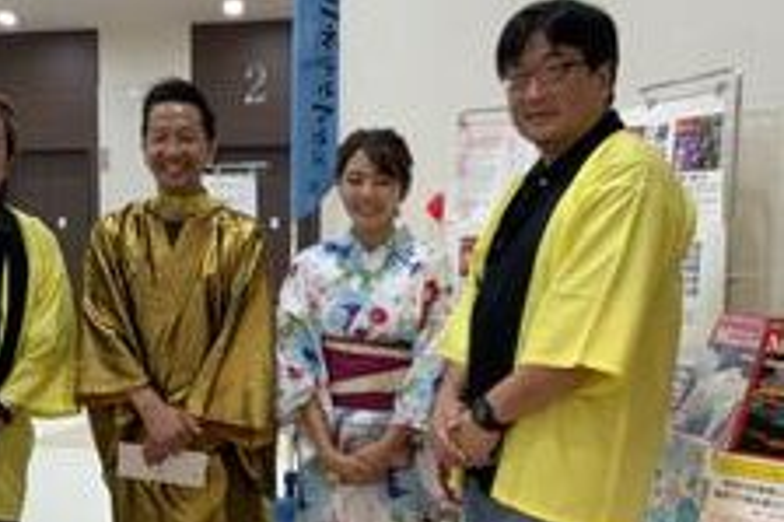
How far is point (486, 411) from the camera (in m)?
2.209
